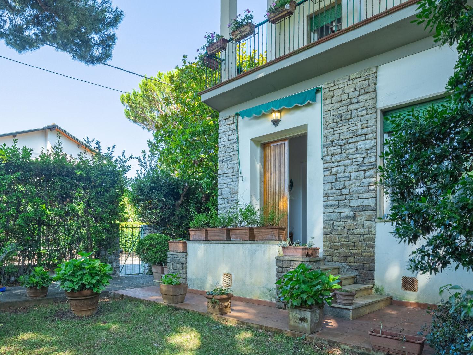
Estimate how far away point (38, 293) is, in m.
6.184
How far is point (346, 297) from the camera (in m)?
4.676
